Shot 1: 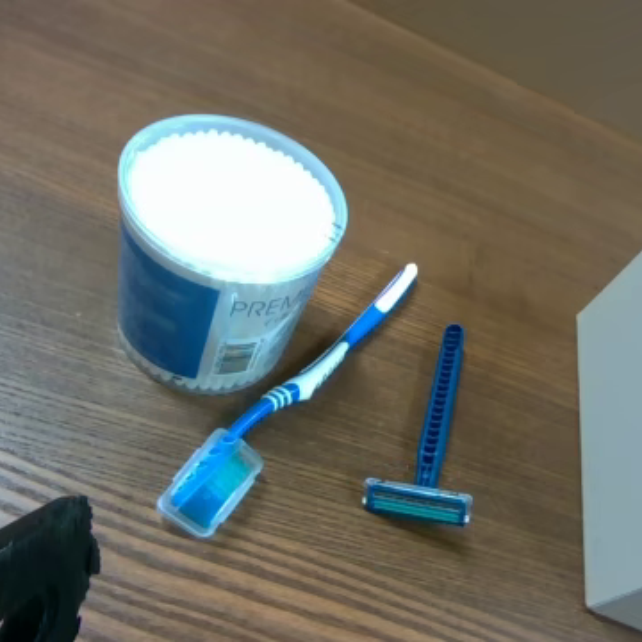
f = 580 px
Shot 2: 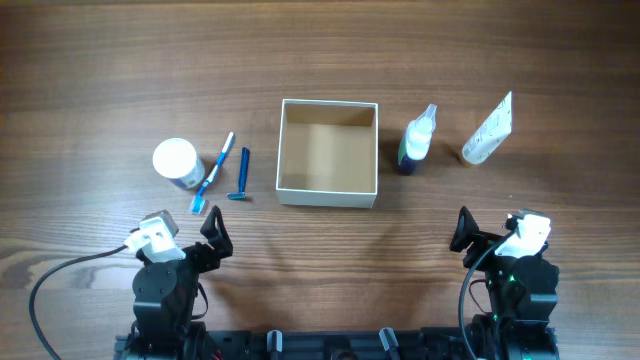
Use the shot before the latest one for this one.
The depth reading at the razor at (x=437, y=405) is 10.9 inches.
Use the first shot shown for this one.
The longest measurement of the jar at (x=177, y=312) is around 4.3 inches.
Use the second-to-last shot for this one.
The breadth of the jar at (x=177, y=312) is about 2.9 inches.
